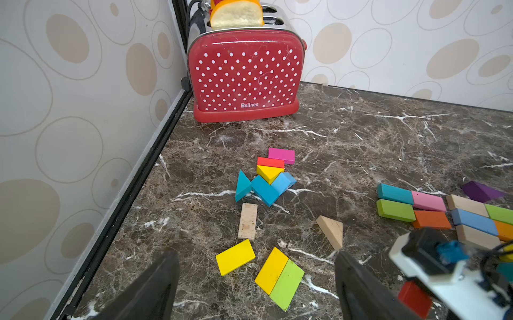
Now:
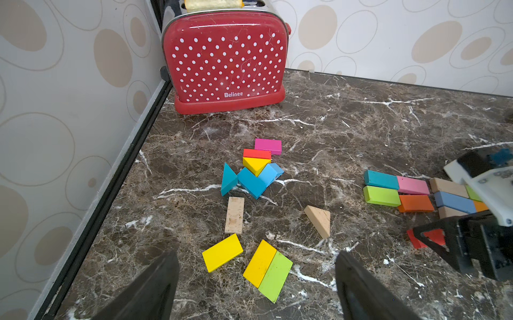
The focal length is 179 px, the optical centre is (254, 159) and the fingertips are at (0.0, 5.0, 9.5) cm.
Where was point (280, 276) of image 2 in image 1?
[291, 285]
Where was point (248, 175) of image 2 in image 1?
[261, 183]
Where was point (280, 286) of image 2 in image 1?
[291, 295]
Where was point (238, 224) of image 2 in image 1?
[251, 230]
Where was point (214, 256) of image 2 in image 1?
[227, 260]
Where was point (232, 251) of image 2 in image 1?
[244, 257]
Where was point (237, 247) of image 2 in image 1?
[249, 253]
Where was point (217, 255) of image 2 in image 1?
[229, 259]
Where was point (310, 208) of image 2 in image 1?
[323, 218]
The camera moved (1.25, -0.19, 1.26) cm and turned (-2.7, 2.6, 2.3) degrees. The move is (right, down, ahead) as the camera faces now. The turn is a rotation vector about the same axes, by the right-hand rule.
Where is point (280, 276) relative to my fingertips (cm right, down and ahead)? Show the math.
Match in image 1: (291, 285)
Lens distortion: small
With the camera's turn undone = (291, 285) rotated by (2.7, -2.6, -2.3) degrees = (286, 270)
Parallax in x = 286 - 280 = 6 px, too small to triangulate
Depth ≈ 27.8 cm
Right of the camera ≈ 4.1 cm
Down from the camera ≈ 17.0 cm
Offset = (right, down, depth) - fingertips = (4.1, 17.0, 27.8) - (0.0, 5.0, 9.5) = (4.1, 12.0, 18.3) cm
Would closing now pinch that exact spot? no
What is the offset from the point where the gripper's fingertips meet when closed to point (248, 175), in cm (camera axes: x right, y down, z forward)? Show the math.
Match in image 1: (261, 183)
Lens distortion: small
With the camera's turn undone = (261, 183) rotated by (2.7, -2.6, -2.3) degrees = (254, 174)
Parallax in x = 254 - 248 = 6 px, too small to triangulate
Depth ≈ 35.9 cm
Right of the camera ≈ -1.2 cm
Down from the camera ≈ 3.0 cm
Offset = (right, down, depth) - fingertips = (-1.2, 3.0, 35.9) - (0.0, 5.0, 9.5) = (-1.2, -2.0, 26.4) cm
Would closing now pinch that exact spot? no
